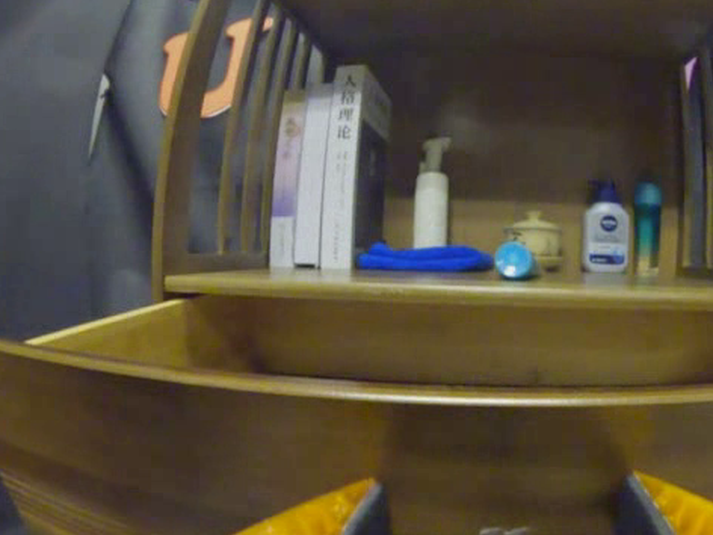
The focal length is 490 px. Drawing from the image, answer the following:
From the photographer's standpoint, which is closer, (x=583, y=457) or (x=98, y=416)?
(x=583, y=457)

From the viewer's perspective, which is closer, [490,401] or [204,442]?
[490,401]

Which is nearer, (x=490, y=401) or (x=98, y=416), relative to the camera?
(x=490, y=401)

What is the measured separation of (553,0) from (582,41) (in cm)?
12.1

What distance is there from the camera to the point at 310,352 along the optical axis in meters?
0.445

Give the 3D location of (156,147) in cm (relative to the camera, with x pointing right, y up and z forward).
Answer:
(-49.6, 32.1, 105.4)

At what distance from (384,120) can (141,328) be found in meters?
0.447

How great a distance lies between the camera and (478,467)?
0.418ft

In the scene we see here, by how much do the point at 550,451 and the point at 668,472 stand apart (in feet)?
0.132

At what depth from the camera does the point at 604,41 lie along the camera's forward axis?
524 mm

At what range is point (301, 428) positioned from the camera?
5.51 inches

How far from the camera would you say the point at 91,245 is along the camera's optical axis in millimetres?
1082

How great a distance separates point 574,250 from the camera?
1.968 ft

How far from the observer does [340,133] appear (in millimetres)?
519

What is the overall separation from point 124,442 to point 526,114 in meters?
0.640

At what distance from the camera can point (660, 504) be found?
9.8 centimetres

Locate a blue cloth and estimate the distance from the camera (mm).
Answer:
(423,259), 518 mm

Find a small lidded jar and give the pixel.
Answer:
(537,236)

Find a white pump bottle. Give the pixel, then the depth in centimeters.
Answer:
(429, 194), 60.5 centimeters

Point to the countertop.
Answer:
[701,298]

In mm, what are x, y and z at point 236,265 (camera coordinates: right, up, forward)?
(-124, 4, 486)
